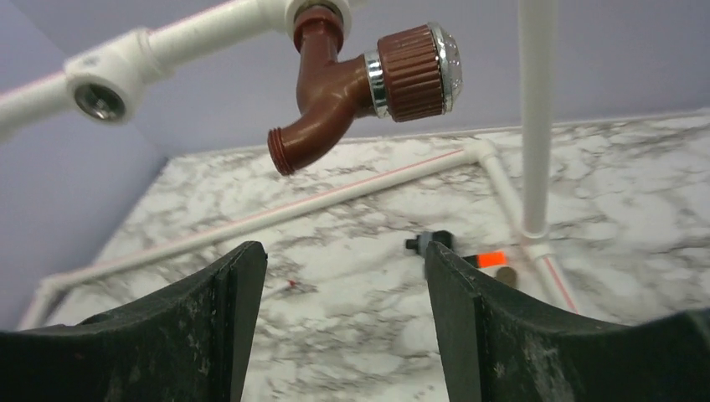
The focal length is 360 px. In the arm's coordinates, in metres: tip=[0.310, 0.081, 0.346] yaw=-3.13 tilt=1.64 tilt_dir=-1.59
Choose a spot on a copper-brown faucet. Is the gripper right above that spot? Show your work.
Copper-brown faucet: at (398, 81)
Spot straight below the gripper: below the picture
Gap right in the picture ~ 0.037 m
Gap up in the picture ~ 0.041 m
Picture right, in the arm's axes = (cos(yaw), sin(yaw)) = (cos(-3.13), sin(-3.13)) = (-1.000, -0.012)
Picture up, in the arm's axes = (-sin(yaw), cos(yaw)) = (0.012, -1.000)
Move = gap right * picture right + gap up * picture up = 0.037 * (-1.000, -0.012) + 0.041 * (0.012, -1.000) = (-0.037, -0.041) m
Target = tip + move = (0.310, 0.081) + (-0.037, -0.041) = (0.273, 0.040) m
Length of the move = sqrt((-0.037)**2 + (-0.041)**2) = 0.055 m
Lined up (within 0.02 m)? 0.055 >= 0.02, so no
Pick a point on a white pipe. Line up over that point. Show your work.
White pipe: at (38, 100)
Spot straight below the gripper: below the picture
Gap right in the picture ~ -0.208 m
Gap up in the picture ~ 0.136 m
Picture right, in the arm's axes = (cos(yaw), sin(yaw)) = (cos(-3.13), sin(-3.13)) = (-1.000, -0.012)
Picture up, in the arm's axes = (-sin(yaw), cos(yaw)) = (0.012, -1.000)
Move = gap right * picture right + gap up * picture up = -0.208 * (-1.000, -0.012) + 0.136 * (0.012, -1.000) = (0.210, -0.134) m
Target = tip + move = (0.310, 0.081) + (0.210, -0.134) = (0.520, -0.053) m
Length of the move = sqrt(0.210**2 + (-0.134)**2) = 0.249 m
Already lined up (within 0.02 m)? 0.249 >= 0.02, so no
